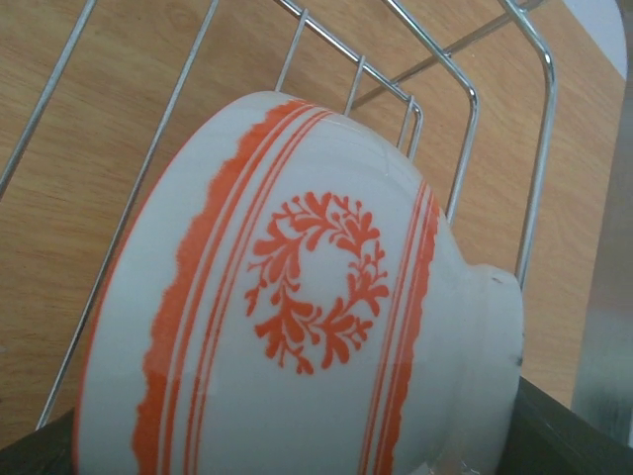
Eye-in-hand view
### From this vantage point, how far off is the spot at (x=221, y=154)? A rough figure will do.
6 cm

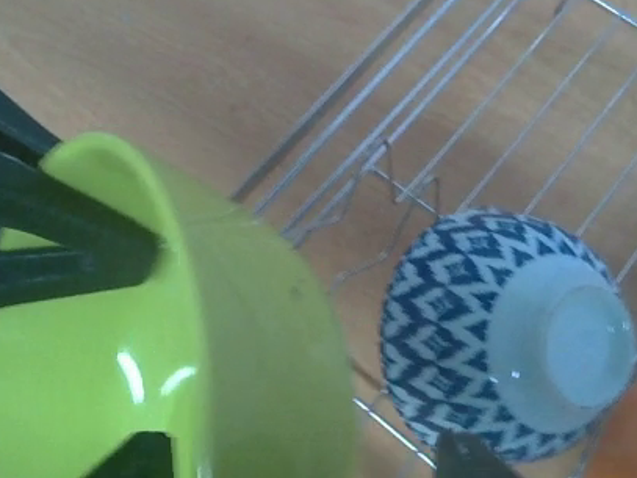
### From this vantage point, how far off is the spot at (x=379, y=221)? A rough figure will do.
38 cm

